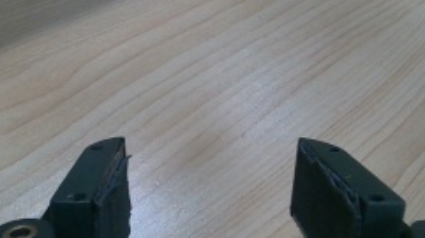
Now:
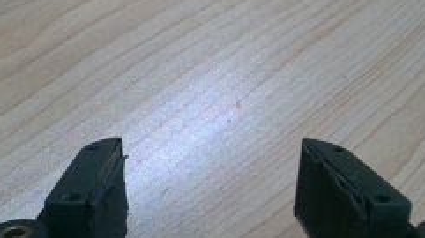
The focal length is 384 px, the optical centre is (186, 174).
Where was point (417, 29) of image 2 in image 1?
[401, 68]
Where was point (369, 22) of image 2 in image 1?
[358, 62]
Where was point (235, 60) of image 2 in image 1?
[240, 97]
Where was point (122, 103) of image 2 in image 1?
[143, 135]
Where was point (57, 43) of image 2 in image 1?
[87, 84]
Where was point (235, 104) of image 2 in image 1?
[240, 136]
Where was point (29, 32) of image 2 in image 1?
[63, 75]
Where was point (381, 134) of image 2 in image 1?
[370, 161]
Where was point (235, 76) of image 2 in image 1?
[240, 111]
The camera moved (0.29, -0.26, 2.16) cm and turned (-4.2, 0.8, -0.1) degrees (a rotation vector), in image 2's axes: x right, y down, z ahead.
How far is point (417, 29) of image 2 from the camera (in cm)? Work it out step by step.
Same point in image 1: (401, 68)
Lens distortion: small
Corrected for the turn = (401, 68) rotated by (4.2, -0.8, 0.1) degrees = (399, 38)
Disparity in x = 399 - 417 = -18 px
Pixels from centre = 399 - 186 = 213 px
Depth = (focal length * move right - pixels from centre * move ahead) / disparity = (384 * 0.29 - 213 * 2.16) / (-18) = (111.36 - 460.08) / (-18) = -348.72 / (-18) = 19.4 cm
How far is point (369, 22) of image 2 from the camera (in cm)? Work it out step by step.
Same point in image 1: (358, 62)
Lens distortion: small
Corrected for the turn = (358, 62) rotated by (4.2, -0.8, 0.1) degrees = (356, 32)
Disparity in x = 356 - 369 = -13 px
Pixels from centre = 356 - 186 = 170 px
Depth = (focal length * move right - pixels from centre * move ahead) / disparity = (384 * 0.29 - 170 * 2.16) / (-13) = (111.36 - 367.2) / (-13) = -255.84 / (-13) = 19.7 cm
